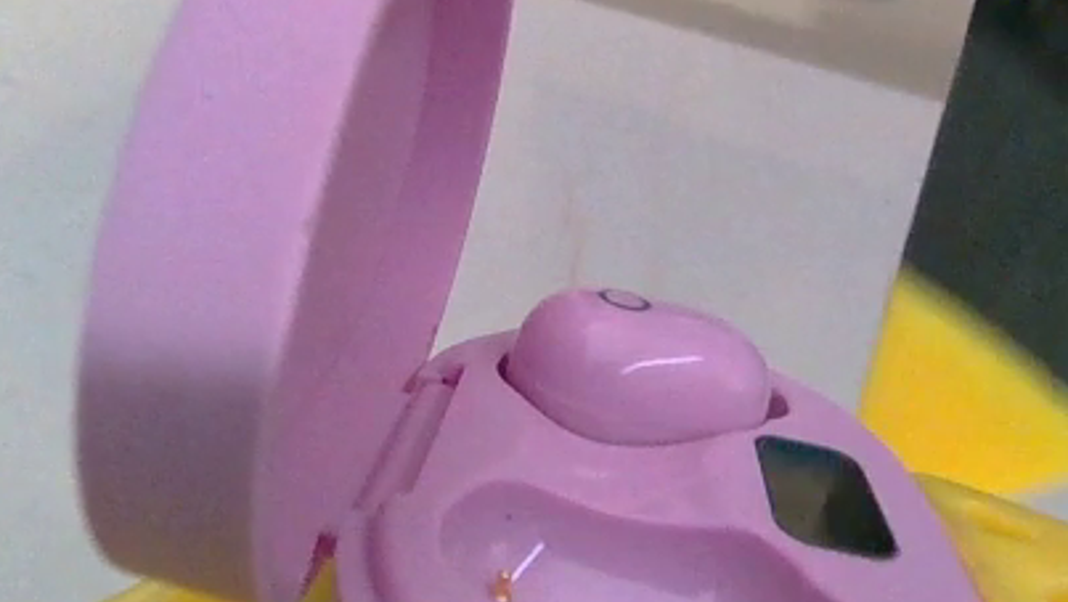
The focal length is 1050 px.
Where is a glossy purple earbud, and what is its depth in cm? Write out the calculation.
Pixel: (624, 367)
Edges: (515, 341), (766, 407)
Size in the image = sqrt((766 - 515)^2 + (407 - 341)^2) = 260 px
Actual size ≈ 2.1 cm
Distance from the camera = focal length * actual size / size in the image = 1050 * 2.1 / 260 = 8.5 cm
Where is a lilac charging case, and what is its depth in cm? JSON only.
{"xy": [587, 598], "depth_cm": 6.2}
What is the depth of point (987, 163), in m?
0.134
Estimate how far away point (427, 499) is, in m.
0.065
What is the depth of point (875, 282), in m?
0.471
